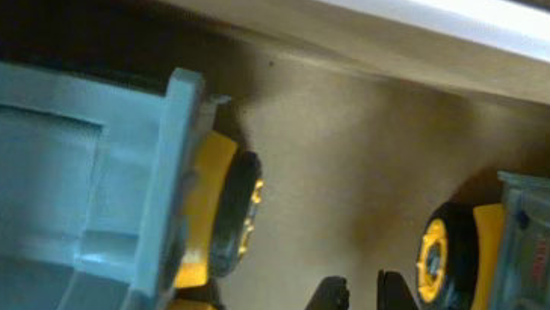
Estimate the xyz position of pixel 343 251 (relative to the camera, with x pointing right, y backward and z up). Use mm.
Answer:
(21, -150, -29)

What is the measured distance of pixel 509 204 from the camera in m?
0.11

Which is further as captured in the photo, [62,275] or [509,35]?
[62,275]

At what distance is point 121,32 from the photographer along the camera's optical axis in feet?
0.47

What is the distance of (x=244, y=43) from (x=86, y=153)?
6.9cm

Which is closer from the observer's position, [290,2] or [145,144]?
[290,2]

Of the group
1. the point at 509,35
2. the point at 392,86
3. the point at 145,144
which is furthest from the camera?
the point at 392,86

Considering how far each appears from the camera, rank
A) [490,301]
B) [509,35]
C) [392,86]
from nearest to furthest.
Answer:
1. [509,35]
2. [490,301]
3. [392,86]

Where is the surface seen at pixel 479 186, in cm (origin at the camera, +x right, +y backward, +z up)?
(6.3, -14.5, -1.0)

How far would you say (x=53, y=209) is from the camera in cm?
8.5

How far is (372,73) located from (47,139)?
0.09 meters

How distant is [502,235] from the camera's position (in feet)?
0.37

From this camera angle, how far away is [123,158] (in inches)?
3.30

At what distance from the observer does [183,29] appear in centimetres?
14.2

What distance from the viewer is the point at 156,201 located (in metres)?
0.08

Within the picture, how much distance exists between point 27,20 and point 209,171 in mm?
62

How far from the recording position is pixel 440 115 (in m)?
0.14

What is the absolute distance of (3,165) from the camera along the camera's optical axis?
0.277 feet

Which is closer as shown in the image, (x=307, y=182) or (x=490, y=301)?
(x=490, y=301)

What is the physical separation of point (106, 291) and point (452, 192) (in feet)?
0.33

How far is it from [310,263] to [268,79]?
2.24 inches

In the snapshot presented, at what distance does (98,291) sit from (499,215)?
9.0 centimetres

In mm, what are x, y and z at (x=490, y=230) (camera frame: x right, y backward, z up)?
(54, -117, -19)
